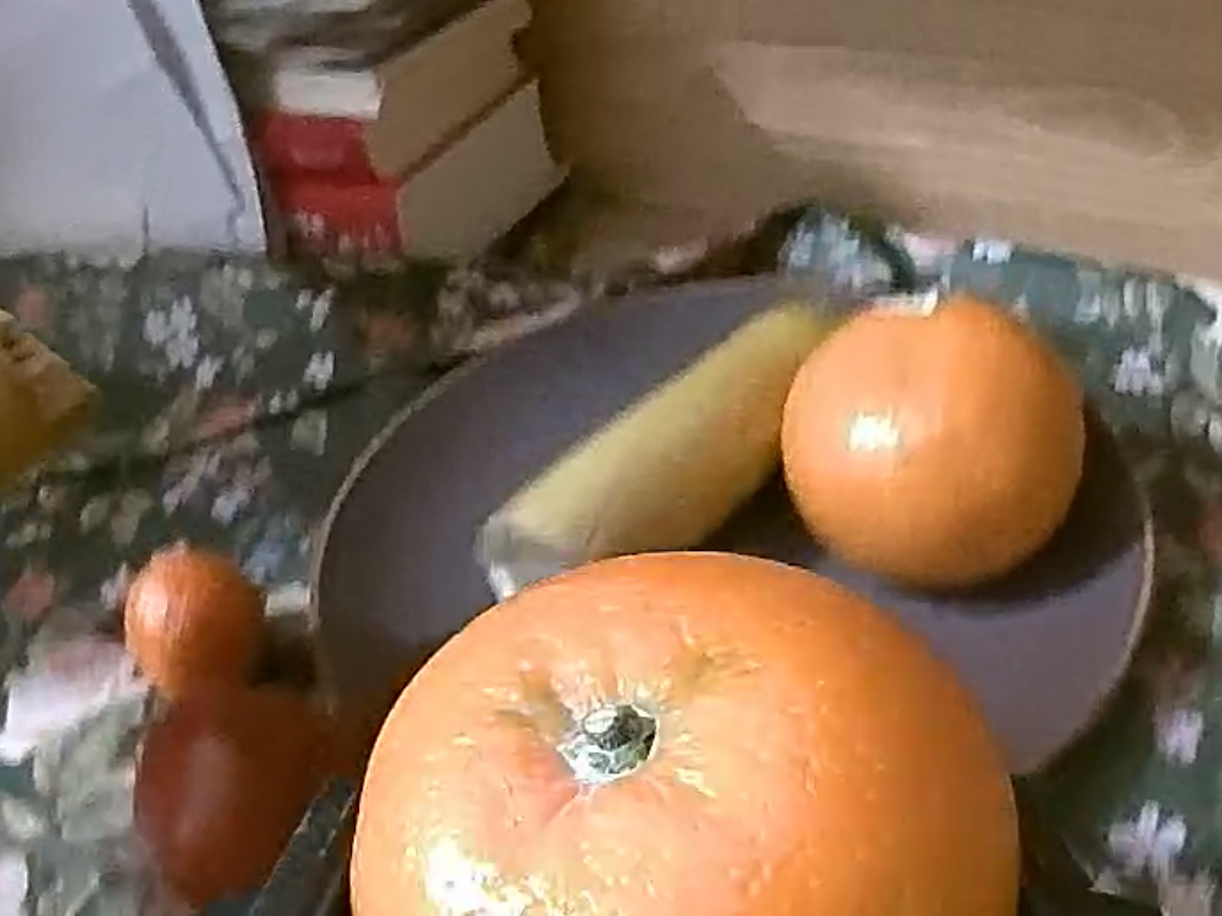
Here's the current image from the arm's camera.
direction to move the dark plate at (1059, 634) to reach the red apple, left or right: left
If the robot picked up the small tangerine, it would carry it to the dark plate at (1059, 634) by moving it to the right in the frame.
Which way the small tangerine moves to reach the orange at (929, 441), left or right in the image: right.
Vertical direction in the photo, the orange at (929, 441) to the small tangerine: down.
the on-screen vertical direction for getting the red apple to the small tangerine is up
